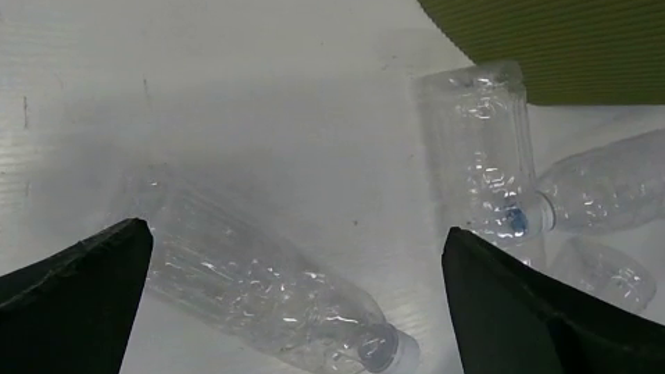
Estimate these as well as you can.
the bottle located at (231, 273) sideways distance from gripper:
Left by 4.7 cm.
axial distance tip to the bottle located at (231, 273):
8.4 cm.
fingertip plane to the white cap located at (404, 363):
5.2 cm.
